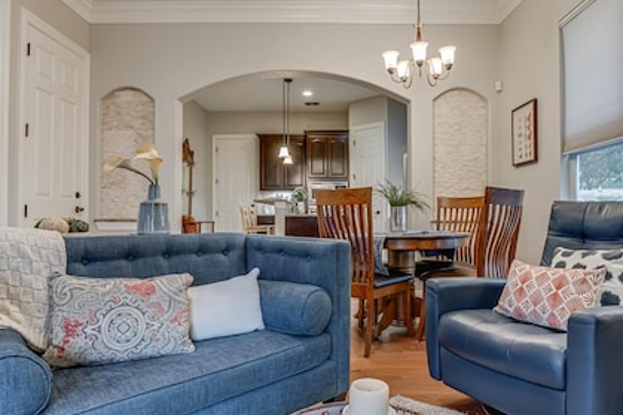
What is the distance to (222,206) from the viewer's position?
8.09 meters

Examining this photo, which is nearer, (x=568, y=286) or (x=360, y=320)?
(x=568, y=286)

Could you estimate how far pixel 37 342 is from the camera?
1498mm

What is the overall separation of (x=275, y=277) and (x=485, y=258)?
69.3 inches

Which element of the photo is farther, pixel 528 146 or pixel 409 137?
pixel 409 137

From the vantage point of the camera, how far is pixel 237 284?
76.3 inches

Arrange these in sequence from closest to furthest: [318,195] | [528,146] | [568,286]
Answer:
[568,286] < [318,195] < [528,146]

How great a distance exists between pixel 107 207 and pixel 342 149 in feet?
13.9

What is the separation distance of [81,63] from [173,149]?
126cm

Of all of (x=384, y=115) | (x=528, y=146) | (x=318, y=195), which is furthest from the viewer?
(x=384, y=115)

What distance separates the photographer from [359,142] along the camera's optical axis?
7287 mm

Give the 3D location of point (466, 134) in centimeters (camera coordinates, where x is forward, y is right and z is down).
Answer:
(470, 165, -78)

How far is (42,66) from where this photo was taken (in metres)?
4.01

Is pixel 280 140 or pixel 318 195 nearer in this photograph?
pixel 318 195

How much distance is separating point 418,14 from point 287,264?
3185mm

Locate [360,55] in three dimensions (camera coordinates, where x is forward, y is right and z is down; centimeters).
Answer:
(470, 52, -161)

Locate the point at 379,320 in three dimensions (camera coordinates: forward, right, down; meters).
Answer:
(3.30, 0.51, 0.85)

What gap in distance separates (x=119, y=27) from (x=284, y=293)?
413cm

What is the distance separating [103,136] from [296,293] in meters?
3.80

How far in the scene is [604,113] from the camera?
2938 millimetres

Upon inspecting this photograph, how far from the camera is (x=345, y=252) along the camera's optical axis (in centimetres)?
203

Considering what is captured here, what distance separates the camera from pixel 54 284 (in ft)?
5.25

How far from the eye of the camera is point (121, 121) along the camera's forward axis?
188 inches
